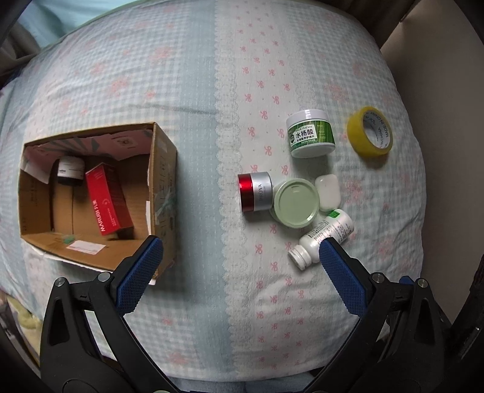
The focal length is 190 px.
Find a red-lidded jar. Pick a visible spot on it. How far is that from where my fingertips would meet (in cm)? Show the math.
Where the fingertips would meet: pixel (241, 234), depth ≈ 13.1 cm
Red-lidded jar: pixel (256, 196), depth ≈ 23.4 cm
Ahead = object depth - fingertip depth = 23.4 - 13.1 = 10.3 cm
Right of the fingertips ≈ 1.8 cm
Down from the fingertips ≈ -2.2 cm
Distance = √(ahead² + right² + down²) = √(10.3² + 1.8² + (-2.2)²) = 10.7 cm
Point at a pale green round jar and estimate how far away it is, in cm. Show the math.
Position in the image: (296, 202)
Edge pixels: (284, 225), (307, 180)
Span in pixels = √((307 - 284)² + (225 - 180)²) = 51 px
Actual span ≈ 6.8 cm
Distance from the camera = focal length × actual span / span in pixels = 190 × 6.8 / 51 = 25.3 cm
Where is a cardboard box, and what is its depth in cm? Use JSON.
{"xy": [160, 169], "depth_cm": 19.6}
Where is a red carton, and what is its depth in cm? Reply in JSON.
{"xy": [107, 199], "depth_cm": 21.7}
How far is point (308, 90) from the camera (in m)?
0.299
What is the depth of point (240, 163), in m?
0.282
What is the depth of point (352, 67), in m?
0.315
